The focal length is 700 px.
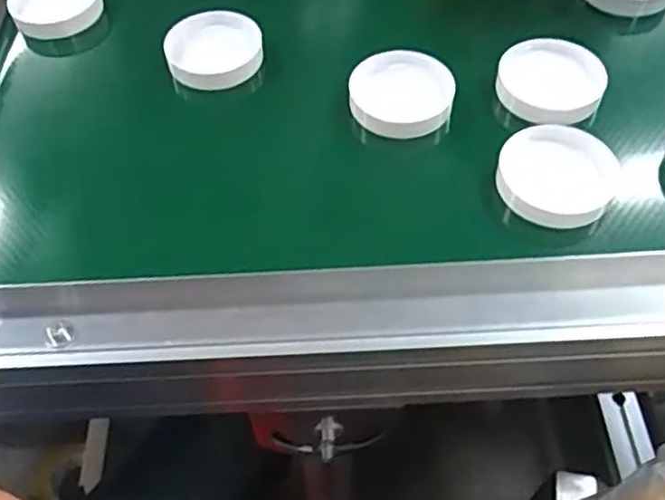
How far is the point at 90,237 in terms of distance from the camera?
0.790 meters

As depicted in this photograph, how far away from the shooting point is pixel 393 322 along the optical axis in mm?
421

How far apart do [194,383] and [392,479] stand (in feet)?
2.392

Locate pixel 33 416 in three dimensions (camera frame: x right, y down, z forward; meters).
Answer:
(-0.200, 0.111, 0.466)

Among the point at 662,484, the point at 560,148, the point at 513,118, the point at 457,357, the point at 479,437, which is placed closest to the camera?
the point at 662,484

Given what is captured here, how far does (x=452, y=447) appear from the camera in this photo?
1088 millimetres

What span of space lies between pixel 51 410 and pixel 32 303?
0.081 m

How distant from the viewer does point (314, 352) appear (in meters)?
0.415

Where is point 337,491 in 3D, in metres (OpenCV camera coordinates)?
(0.006, 0.269, 0.788)

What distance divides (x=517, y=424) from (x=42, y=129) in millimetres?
784

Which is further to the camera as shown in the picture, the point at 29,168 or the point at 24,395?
the point at 29,168

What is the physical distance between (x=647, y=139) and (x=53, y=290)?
48.1 centimetres

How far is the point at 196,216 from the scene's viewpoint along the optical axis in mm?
826

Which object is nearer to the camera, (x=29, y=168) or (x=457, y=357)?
(x=457, y=357)

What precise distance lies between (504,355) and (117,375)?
23.4 centimetres

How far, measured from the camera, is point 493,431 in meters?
1.080

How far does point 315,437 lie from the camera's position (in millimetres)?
517

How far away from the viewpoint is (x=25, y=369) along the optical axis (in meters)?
0.414

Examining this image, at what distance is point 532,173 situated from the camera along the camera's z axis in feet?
1.600

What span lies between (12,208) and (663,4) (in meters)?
0.669

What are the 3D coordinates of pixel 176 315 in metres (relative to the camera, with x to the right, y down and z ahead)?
(-0.096, 0.040, 0.428)

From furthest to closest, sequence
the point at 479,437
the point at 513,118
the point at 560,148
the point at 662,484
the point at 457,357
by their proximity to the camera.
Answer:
the point at 479,437
the point at 513,118
the point at 560,148
the point at 457,357
the point at 662,484

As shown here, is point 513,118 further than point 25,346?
Yes
